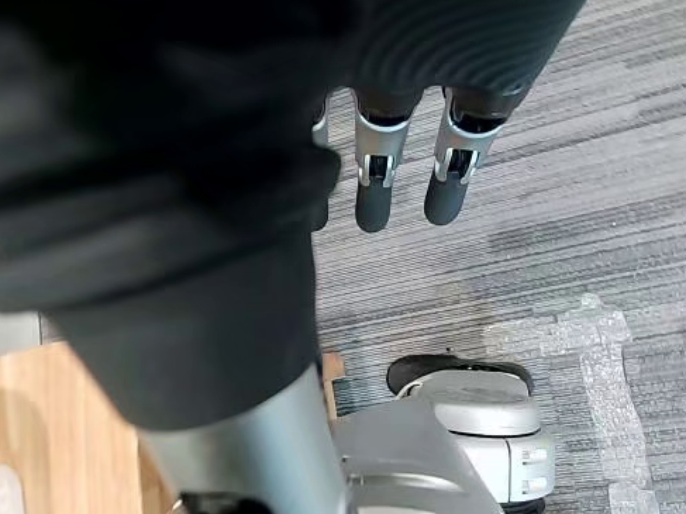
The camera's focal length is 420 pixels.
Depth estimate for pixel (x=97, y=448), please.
around 0.219 m
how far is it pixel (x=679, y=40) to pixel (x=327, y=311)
around 0.640 m
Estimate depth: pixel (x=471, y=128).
around 0.138 m
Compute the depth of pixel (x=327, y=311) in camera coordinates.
around 0.690 m
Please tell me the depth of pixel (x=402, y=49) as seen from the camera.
around 0.078 m
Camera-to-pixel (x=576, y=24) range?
around 0.679 m
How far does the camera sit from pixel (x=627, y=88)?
around 0.646 m
